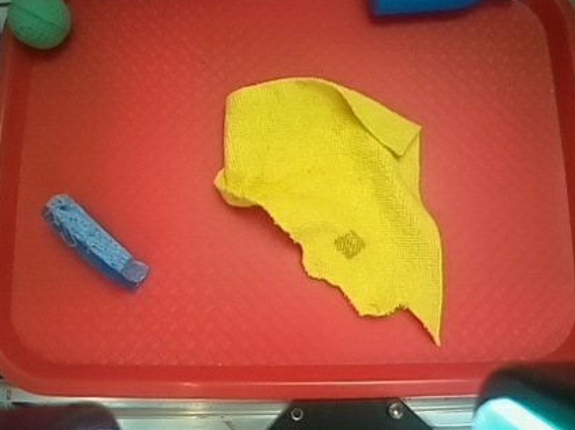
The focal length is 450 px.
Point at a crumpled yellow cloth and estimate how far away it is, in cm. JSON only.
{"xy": [336, 197], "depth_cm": 28.4}
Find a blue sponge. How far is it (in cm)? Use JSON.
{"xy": [94, 242], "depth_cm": 26.4}
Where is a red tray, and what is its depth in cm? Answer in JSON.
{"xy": [291, 374], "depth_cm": 27.4}
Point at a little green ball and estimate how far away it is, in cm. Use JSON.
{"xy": [37, 15], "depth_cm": 28.2}
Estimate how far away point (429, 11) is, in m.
0.306
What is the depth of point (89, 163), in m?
0.297
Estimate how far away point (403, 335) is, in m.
0.285
